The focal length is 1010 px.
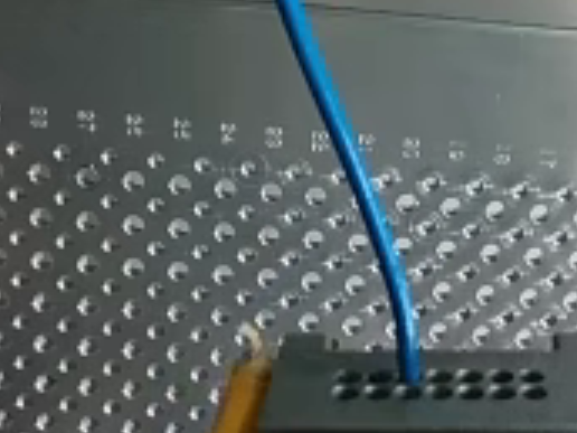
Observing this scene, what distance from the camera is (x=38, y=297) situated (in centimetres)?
47.9

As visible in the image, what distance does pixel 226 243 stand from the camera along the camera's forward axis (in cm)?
45.9

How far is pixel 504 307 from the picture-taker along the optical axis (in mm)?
452

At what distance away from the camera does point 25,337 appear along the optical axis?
0.482m

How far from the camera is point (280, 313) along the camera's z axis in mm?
465

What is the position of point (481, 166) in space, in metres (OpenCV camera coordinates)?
(0.084, -0.022, 0.435)

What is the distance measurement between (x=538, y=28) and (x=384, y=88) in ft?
0.229

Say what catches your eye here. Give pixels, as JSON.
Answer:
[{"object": "grey connector", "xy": [441, 417]}, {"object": "blue cable", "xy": [327, 99]}]

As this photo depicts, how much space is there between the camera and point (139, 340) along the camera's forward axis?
0.477m

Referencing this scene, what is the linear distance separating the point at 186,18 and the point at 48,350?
0.167 metres

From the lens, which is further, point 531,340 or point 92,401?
point 92,401

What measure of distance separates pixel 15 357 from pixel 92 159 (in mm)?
103

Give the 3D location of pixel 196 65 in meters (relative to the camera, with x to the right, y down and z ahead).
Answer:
(-0.038, -0.064, 0.439)

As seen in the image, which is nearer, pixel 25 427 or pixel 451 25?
pixel 451 25

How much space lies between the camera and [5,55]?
448 millimetres

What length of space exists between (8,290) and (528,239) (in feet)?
0.772

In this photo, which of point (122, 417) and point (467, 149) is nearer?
point (467, 149)

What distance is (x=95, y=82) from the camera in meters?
0.446
